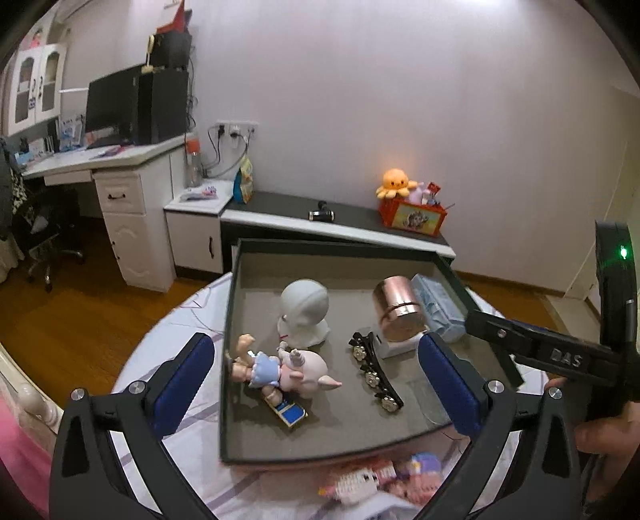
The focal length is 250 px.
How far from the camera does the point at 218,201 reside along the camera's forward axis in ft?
3.572

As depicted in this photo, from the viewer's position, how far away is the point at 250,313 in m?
0.262

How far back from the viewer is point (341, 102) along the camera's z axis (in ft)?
3.456

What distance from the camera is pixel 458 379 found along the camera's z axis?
7.0 cm

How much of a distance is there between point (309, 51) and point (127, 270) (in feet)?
4.821

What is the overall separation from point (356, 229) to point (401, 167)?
48.6 centimetres

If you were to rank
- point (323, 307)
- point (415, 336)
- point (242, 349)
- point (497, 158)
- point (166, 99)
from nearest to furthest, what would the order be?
point (242, 349) < point (323, 307) < point (415, 336) < point (166, 99) < point (497, 158)

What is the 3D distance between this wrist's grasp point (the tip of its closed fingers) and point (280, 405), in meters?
0.093

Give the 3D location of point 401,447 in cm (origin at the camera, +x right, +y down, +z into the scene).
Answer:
(6.6, 13.9, 14.0)

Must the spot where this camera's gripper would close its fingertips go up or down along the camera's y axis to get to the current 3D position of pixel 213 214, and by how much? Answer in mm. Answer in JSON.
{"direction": "up", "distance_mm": 254}

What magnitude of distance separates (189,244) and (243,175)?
434 mm

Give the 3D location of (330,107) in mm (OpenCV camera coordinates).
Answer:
(80, -792, 1071)

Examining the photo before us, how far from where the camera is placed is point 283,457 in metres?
0.147

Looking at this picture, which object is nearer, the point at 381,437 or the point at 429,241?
the point at 381,437

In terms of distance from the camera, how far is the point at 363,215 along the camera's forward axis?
128.2cm

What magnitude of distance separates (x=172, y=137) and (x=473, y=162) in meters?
1.688

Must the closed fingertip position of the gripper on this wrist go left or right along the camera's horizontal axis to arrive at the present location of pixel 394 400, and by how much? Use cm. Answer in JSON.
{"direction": "right", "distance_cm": 7.3}

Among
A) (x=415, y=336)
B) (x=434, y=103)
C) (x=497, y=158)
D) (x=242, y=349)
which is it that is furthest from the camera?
(x=497, y=158)

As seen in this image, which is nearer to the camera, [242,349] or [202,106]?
[242,349]

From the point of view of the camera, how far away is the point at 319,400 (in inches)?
7.65

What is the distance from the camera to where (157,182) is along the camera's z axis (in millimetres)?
897

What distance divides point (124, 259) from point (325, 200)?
3.801ft

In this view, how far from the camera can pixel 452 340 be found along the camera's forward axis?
0.846 ft

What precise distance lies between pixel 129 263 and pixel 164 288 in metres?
0.243

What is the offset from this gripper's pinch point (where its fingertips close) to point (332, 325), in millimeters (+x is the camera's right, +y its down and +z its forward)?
(20, 35, 138)

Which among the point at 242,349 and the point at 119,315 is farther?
the point at 119,315

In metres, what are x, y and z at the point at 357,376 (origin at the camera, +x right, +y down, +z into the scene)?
(0.042, 0.110, 0.220)
